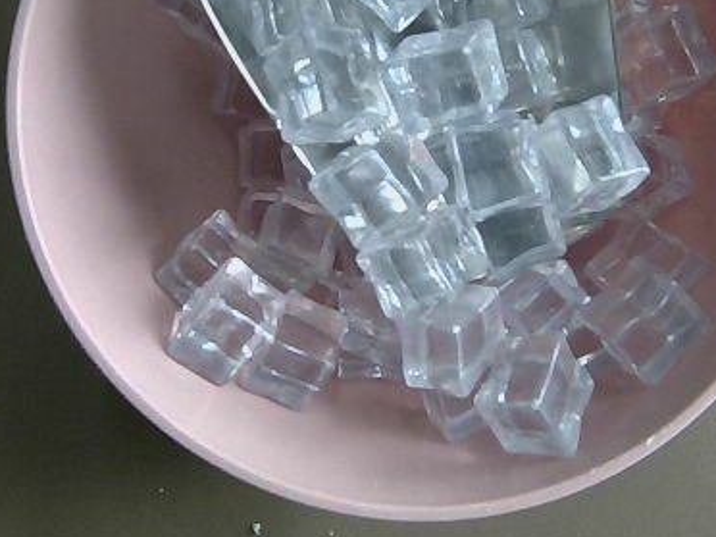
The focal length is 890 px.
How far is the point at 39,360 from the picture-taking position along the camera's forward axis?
316mm

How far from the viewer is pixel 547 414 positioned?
0.224 metres

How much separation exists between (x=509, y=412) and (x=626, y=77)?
0.106 meters

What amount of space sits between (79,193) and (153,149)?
0.039 m

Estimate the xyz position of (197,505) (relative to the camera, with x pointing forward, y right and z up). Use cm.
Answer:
(31.6, -5.5, -8.1)

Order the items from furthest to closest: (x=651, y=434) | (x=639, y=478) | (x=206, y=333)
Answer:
1. (x=639, y=478)
2. (x=206, y=333)
3. (x=651, y=434)

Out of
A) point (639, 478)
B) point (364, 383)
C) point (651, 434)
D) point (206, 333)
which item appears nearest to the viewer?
point (651, 434)

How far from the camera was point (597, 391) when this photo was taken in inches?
9.34

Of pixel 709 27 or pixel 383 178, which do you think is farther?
pixel 709 27

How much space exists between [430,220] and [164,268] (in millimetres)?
83

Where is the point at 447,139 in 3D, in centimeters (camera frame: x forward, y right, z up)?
(21.9, 2.2, 3.2)

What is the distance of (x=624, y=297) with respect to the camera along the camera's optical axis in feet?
0.772

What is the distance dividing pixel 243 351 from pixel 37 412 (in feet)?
0.352

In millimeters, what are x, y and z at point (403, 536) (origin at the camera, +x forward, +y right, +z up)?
(314, 16, -92)

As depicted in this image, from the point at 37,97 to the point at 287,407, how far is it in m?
0.106

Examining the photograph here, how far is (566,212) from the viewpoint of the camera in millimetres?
223

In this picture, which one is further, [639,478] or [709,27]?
[639,478]

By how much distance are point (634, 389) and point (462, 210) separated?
0.217 ft

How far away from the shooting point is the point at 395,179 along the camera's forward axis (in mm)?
222

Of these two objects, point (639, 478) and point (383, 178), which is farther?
point (639, 478)

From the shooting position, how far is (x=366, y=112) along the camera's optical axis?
0.218 m

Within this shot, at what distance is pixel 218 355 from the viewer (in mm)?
246

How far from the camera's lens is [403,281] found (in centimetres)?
22.8
